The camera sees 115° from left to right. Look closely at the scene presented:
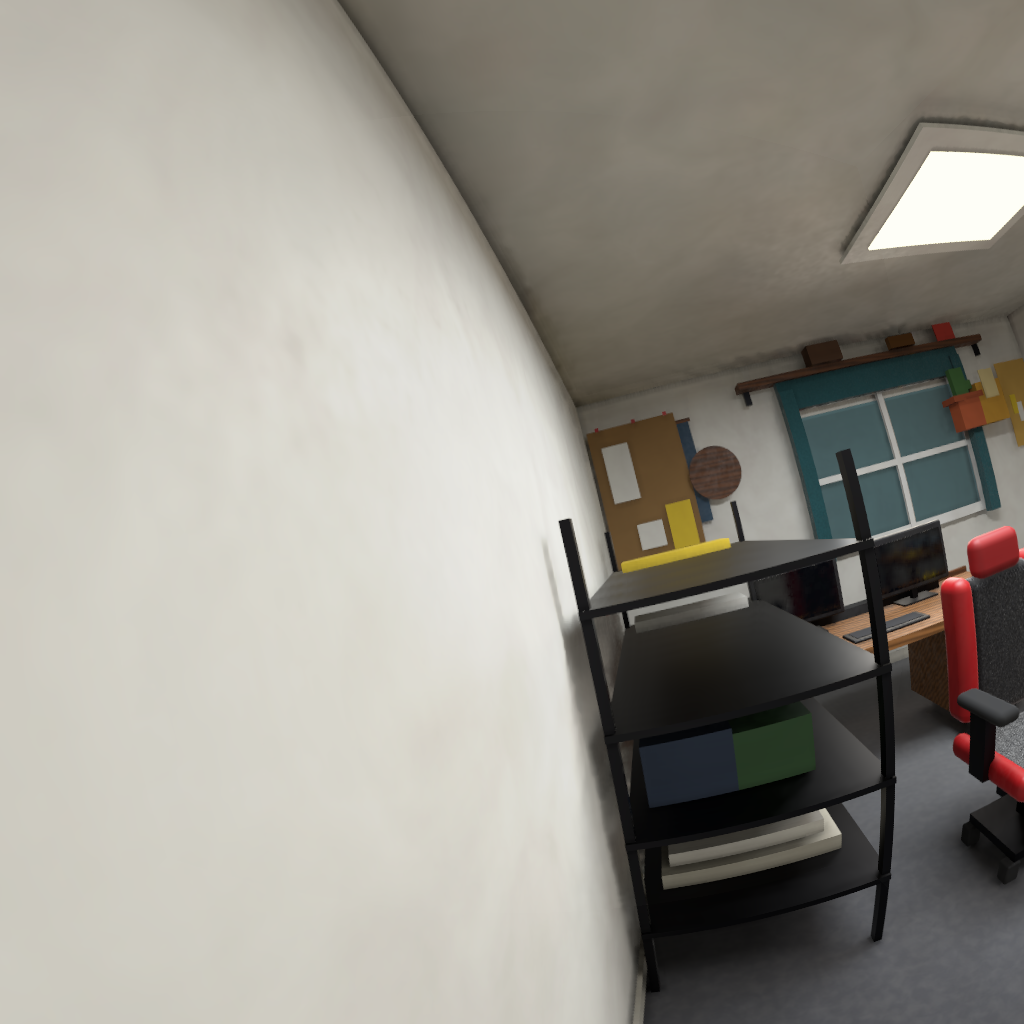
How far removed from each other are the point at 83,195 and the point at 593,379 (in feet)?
11.477

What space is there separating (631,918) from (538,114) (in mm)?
2517

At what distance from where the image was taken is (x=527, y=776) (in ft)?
2.380

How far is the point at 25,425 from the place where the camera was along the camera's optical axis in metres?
0.157

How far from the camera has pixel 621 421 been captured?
13.150ft

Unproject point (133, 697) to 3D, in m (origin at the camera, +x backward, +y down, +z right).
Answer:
(-0.189, 0.090, -0.184)

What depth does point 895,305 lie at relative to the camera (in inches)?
109.35

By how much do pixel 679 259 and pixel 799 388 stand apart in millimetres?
2113

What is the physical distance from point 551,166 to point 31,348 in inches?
62.91

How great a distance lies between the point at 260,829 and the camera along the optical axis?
0.236 m

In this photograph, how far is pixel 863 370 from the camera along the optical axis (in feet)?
11.050

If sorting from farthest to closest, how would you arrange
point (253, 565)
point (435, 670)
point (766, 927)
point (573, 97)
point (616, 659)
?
point (616, 659)
point (766, 927)
point (573, 97)
point (435, 670)
point (253, 565)

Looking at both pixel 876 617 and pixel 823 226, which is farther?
pixel 823 226

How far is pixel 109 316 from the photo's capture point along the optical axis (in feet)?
0.695

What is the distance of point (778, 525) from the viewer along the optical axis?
11.970 ft

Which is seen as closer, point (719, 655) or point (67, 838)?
point (67, 838)

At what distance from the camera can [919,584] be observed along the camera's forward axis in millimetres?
2350

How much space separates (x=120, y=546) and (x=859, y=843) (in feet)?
6.582

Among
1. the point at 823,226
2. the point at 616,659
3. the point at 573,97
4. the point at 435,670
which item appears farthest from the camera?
the point at 616,659

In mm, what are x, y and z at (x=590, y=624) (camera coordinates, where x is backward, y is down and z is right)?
(-1259, 284, 198)

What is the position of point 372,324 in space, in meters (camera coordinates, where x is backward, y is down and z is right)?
(-0.577, -0.228, -0.170)

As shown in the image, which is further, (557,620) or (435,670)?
(557,620)

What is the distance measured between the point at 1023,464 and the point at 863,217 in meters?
3.477
